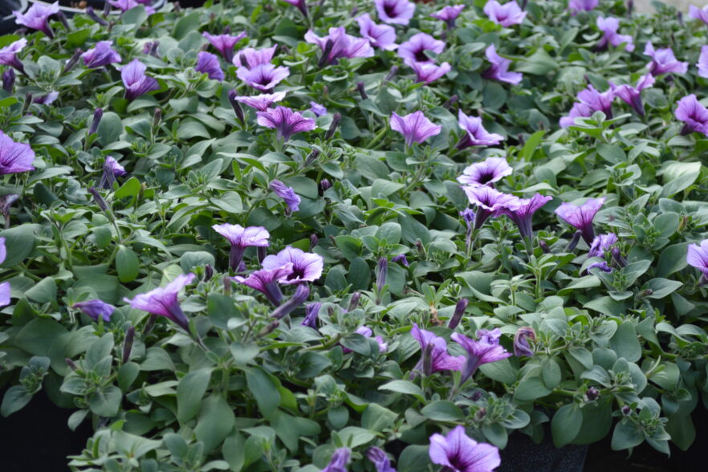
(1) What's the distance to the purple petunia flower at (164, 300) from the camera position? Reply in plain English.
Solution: About 881 millimeters.
